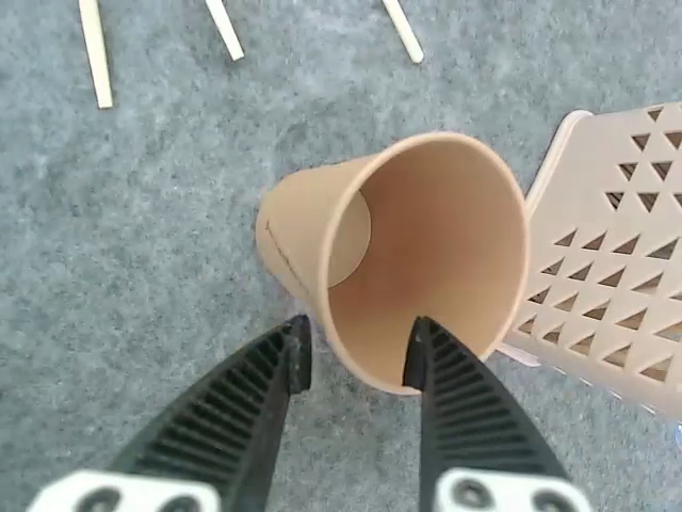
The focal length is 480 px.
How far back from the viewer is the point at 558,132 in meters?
0.268

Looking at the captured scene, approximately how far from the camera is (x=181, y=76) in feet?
0.582

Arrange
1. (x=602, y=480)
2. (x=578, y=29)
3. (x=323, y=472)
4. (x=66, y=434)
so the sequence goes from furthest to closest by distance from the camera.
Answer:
(x=602, y=480), (x=578, y=29), (x=323, y=472), (x=66, y=434)

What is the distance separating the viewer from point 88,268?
0.171 meters

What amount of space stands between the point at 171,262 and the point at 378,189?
0.088 metres

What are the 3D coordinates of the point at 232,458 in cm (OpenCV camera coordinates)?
(-2.1, 3.5, 8.4)

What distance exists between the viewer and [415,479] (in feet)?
0.841

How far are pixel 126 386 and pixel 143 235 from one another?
58 mm

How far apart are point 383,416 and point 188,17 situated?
0.639 ft

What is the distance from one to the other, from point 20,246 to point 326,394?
0.444 feet

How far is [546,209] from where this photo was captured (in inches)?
10.06

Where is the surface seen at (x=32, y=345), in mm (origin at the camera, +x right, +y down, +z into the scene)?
(-110, 30, 166)

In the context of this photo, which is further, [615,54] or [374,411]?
[615,54]

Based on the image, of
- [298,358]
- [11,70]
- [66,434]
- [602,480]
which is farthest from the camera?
[602,480]

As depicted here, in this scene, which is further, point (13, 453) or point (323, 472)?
point (323, 472)

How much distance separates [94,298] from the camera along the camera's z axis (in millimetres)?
173

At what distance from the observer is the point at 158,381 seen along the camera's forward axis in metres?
0.188

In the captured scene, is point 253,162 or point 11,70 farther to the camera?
point 253,162

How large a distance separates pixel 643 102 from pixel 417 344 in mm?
274

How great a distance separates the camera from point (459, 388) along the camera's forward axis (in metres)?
0.103

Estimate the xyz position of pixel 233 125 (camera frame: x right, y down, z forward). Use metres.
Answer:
(-0.046, -0.051, 0.189)

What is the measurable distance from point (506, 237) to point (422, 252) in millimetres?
41

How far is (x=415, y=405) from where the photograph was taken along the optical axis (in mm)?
249
